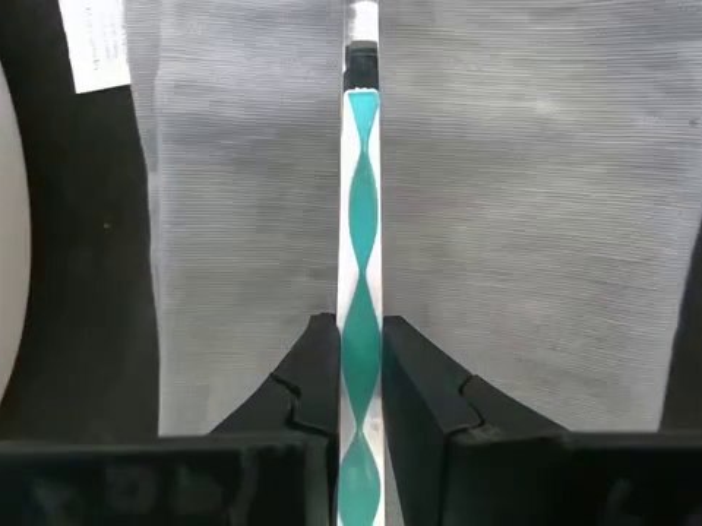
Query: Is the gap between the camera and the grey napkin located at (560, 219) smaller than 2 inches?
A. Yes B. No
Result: B. No
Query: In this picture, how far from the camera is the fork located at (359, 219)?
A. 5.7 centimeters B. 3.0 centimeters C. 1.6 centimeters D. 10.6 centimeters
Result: D. 10.6 centimeters
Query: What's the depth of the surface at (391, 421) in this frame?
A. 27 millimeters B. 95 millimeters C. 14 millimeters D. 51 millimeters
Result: B. 95 millimeters
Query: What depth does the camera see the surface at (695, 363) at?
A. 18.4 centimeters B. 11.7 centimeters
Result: B. 11.7 centimeters
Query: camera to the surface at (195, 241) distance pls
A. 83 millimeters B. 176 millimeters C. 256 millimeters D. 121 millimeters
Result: D. 121 millimeters
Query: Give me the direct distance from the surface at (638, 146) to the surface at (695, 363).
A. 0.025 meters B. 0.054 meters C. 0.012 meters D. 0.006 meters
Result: B. 0.054 meters
